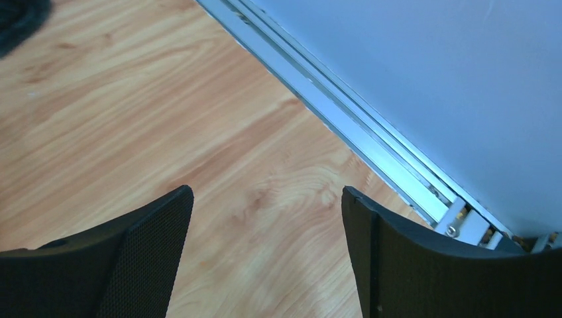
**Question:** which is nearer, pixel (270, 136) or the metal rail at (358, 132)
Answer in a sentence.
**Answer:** In this photo, of pixel (270, 136) and the metal rail at (358, 132), the one closer to the camera is pixel (270, 136).

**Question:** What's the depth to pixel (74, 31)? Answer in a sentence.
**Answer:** Pixel (74, 31) lies at roughly 0.281 m from the camera.

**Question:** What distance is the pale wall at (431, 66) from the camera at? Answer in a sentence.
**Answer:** The camera sees the pale wall at (431, 66) at a depth of 0.272 m.

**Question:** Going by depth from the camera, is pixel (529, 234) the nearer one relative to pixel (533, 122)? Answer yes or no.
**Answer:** no

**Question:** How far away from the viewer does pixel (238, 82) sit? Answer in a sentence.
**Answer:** The camera's distance to pixel (238, 82) comes out to 0.284 m.

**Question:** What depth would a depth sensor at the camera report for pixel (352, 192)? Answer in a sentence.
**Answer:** Relative to the camera, pixel (352, 192) sits at a depth of 0.134 m.

